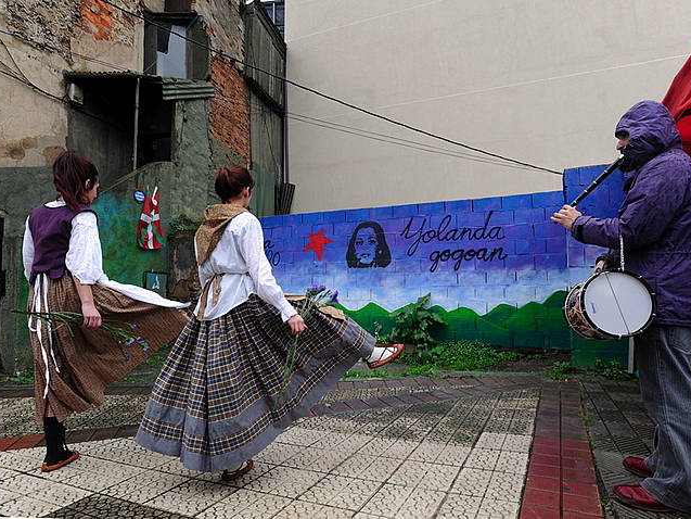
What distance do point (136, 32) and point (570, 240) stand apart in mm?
9256

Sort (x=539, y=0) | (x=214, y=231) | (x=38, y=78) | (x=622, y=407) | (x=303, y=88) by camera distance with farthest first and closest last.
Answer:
(x=303, y=88)
(x=539, y=0)
(x=38, y=78)
(x=622, y=407)
(x=214, y=231)

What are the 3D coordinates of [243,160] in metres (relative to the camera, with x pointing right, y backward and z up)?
(-2.49, -11.49, 2.42)

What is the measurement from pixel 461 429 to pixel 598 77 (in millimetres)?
10634

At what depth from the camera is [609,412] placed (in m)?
3.50

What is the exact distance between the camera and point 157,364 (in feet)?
19.4

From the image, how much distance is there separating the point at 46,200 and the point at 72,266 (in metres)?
4.87

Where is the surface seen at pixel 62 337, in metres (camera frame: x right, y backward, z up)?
(-1.54, -2.58, -0.42)

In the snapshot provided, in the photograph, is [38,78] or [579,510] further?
[38,78]

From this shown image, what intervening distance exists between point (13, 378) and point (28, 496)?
12.2 feet

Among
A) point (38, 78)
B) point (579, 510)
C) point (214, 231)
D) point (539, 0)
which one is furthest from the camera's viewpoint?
point (539, 0)

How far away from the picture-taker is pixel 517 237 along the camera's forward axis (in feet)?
20.2

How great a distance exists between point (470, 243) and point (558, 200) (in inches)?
48.7

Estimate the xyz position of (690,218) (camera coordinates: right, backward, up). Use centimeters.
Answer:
(149, -201, 18)

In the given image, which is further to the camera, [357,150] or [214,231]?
[357,150]

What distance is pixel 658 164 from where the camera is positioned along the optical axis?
80.3 inches

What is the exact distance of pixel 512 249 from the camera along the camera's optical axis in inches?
243

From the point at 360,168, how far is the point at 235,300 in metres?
11.0

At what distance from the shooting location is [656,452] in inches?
84.1

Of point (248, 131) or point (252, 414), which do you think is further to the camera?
point (248, 131)

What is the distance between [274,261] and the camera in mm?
8232

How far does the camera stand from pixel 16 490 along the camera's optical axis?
88.6 inches

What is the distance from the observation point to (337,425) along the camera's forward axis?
3323 millimetres
